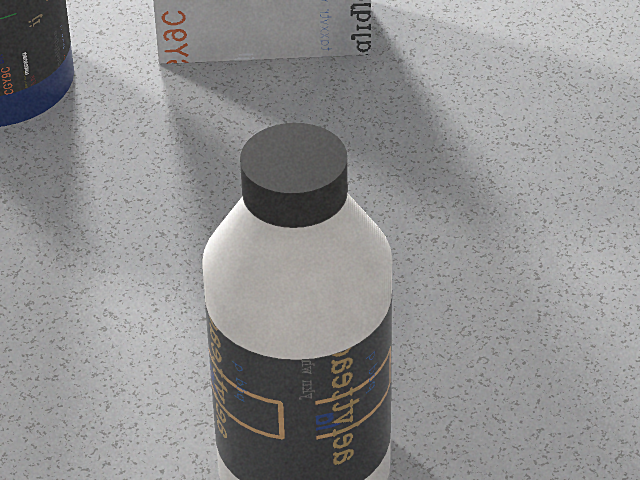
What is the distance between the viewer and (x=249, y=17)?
2.625ft

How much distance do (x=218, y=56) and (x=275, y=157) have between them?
0.245 m

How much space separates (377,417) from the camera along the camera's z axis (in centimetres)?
62.5

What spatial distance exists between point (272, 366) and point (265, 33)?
0.243 meters

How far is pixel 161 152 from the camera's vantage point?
2.545 ft

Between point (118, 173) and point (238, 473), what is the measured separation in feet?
0.559

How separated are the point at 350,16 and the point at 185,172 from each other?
0.310 feet

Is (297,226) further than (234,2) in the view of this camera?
No

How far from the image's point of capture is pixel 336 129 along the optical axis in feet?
2.571

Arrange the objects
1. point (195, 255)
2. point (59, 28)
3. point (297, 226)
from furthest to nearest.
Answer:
point (59, 28) → point (195, 255) → point (297, 226)

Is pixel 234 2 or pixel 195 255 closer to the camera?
pixel 195 255

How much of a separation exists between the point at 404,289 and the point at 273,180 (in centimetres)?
16.2

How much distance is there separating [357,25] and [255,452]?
0.238m

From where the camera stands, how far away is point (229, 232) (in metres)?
0.588

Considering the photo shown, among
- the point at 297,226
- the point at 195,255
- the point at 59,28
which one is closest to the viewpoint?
the point at 297,226

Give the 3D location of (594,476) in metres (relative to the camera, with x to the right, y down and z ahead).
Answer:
(0.088, 0.076, 0.656)

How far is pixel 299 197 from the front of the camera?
56.4 cm

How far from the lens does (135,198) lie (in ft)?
2.483

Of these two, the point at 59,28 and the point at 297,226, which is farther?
the point at 59,28

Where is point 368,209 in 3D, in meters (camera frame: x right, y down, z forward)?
(0.018, -0.011, 0.750)

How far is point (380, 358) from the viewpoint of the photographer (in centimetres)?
60.9

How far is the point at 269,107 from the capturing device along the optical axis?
2.605 feet

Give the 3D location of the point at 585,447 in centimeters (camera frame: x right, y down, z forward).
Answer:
(8.6, 6.7, 66.5)
